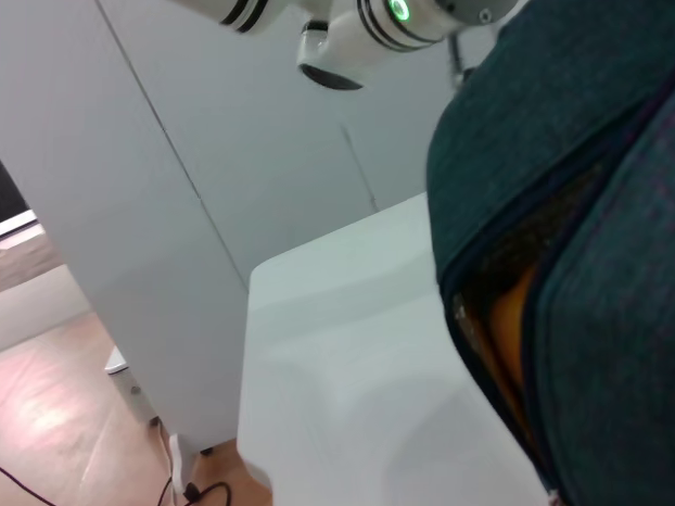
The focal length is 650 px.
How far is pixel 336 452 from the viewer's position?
1.294ft

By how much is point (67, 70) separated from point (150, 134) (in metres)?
0.17

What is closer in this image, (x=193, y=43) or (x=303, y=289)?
(x=303, y=289)

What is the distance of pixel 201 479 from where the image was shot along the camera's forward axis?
1.47 m

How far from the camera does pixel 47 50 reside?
115.4 cm

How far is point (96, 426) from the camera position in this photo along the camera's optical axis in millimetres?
1821

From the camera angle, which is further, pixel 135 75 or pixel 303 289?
pixel 135 75

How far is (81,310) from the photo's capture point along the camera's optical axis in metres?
2.55

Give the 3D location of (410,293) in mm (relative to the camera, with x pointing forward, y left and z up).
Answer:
(521, -58, -32)

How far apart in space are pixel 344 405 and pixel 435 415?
7.1 cm

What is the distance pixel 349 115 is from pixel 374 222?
0.57 meters

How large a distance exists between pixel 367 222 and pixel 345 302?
0.17 metres

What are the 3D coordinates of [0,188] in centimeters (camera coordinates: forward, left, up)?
(329.1, 166.0, 31.9)

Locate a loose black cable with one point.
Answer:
(198,494)

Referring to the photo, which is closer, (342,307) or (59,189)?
(342,307)

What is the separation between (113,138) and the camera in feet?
3.98

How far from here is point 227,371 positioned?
1.43 m

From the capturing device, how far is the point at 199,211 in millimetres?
1277
